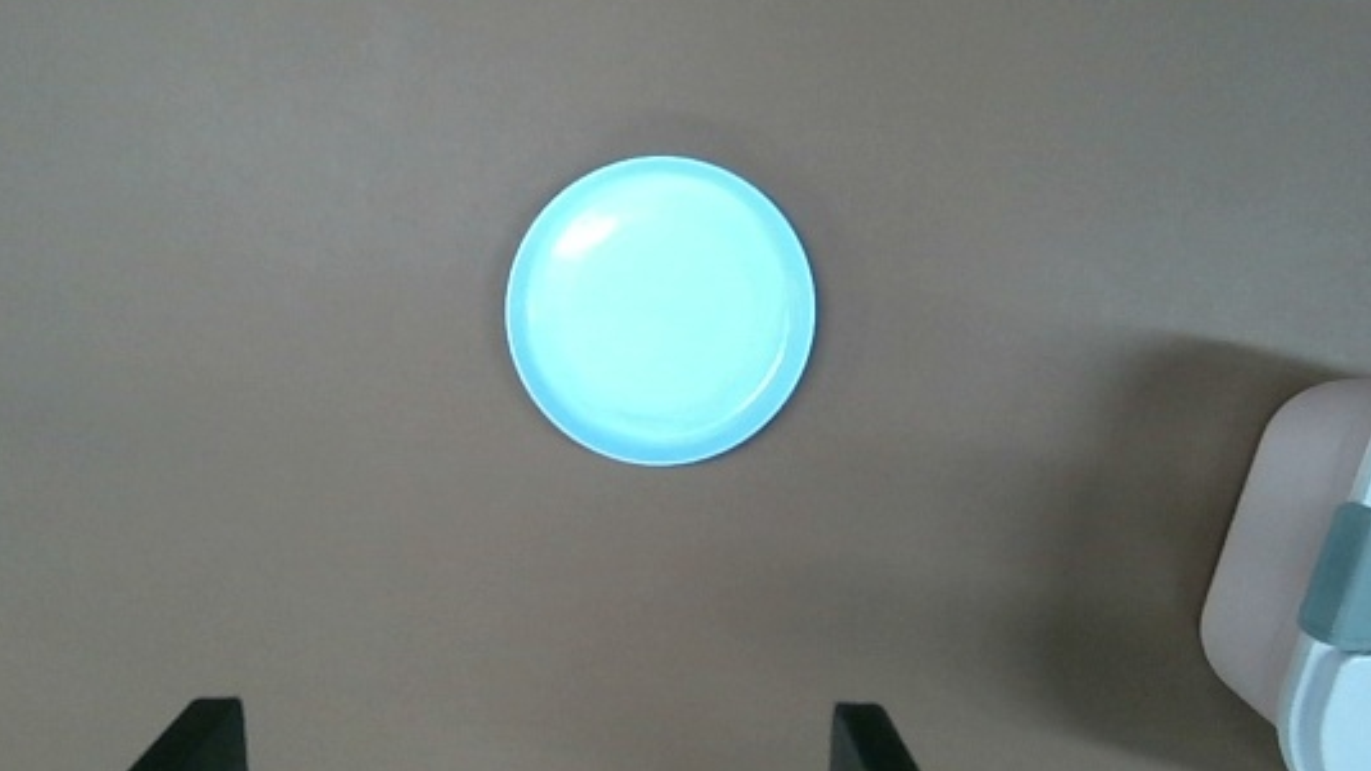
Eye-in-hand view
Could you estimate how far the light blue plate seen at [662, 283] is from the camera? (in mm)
Roughly 607 mm from the viewpoint.

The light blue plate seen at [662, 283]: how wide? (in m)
Around 0.185 m, I'd say.

